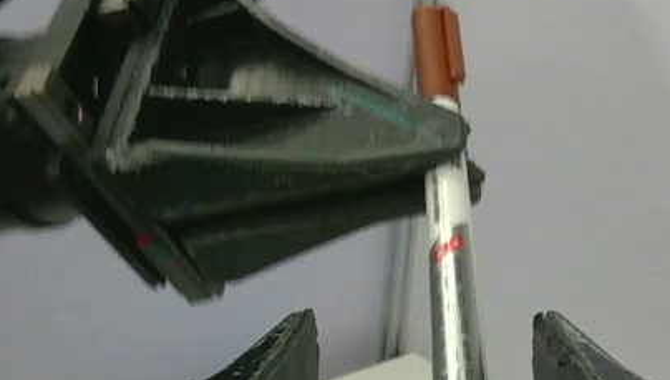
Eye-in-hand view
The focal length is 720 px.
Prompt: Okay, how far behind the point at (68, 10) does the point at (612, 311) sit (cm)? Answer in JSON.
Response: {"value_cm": 59.4}

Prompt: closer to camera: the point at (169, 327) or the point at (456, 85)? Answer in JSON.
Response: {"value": "point at (456, 85)"}

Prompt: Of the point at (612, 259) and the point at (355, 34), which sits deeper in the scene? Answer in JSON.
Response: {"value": "point at (355, 34)"}

